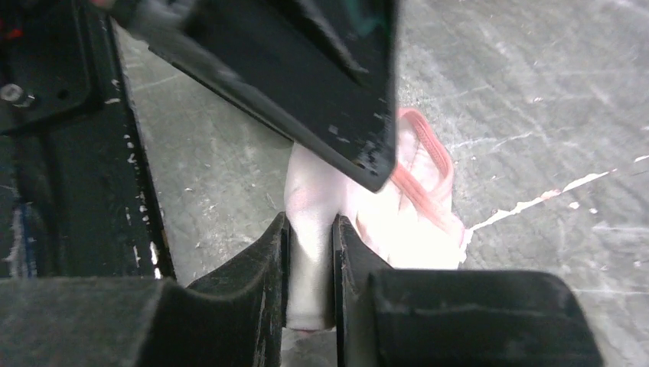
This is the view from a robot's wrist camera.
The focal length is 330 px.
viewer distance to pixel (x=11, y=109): 0.182 m
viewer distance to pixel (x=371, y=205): 0.156 m
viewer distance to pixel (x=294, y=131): 0.084 m
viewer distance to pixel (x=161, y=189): 0.175 m
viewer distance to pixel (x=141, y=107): 0.190 m
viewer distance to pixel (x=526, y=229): 0.159 m
